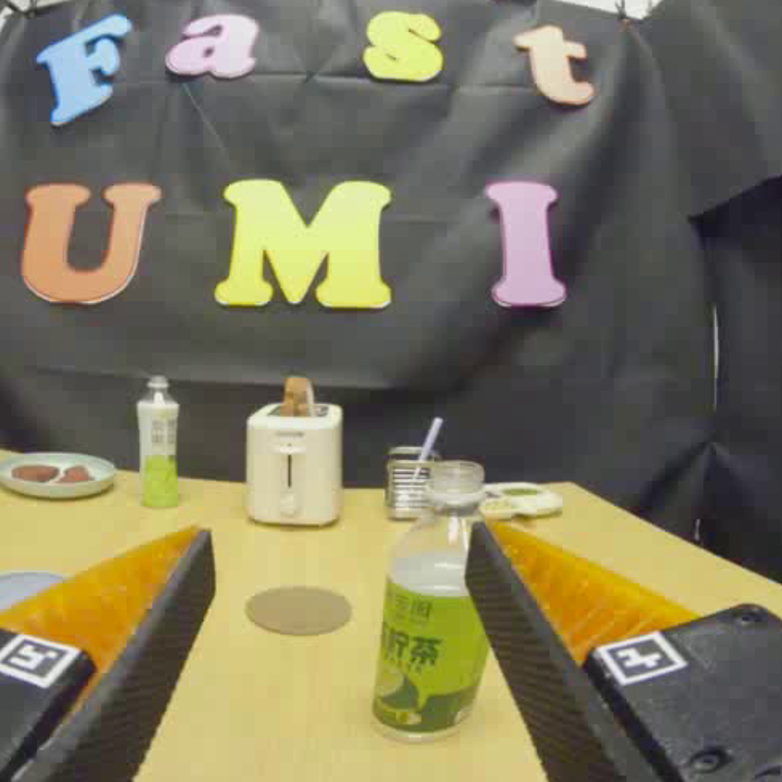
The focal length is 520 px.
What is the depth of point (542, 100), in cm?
100.1
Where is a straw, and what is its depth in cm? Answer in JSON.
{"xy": [431, 438], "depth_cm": 74.3}
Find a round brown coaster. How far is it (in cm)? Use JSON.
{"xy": [298, 609], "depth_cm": 38.9}
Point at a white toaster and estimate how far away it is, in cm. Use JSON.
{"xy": [294, 468], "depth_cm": 64.0}
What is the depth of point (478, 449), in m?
0.935
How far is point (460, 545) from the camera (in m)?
0.209
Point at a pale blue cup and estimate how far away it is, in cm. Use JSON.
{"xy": [18, 587], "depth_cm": 24.0}
